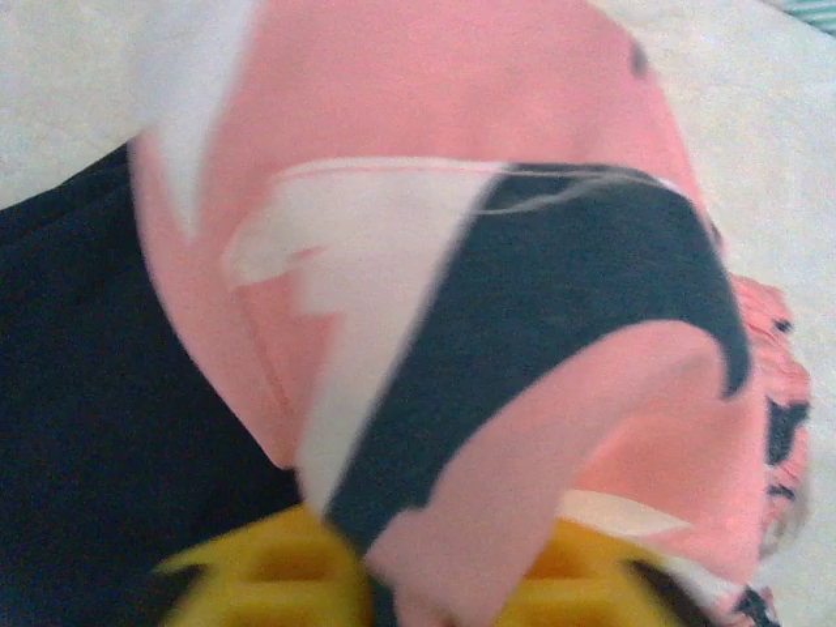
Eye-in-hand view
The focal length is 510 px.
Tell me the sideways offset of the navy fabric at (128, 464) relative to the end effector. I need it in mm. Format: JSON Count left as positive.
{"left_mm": 102}
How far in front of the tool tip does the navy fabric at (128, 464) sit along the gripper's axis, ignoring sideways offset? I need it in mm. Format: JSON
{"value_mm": 74}
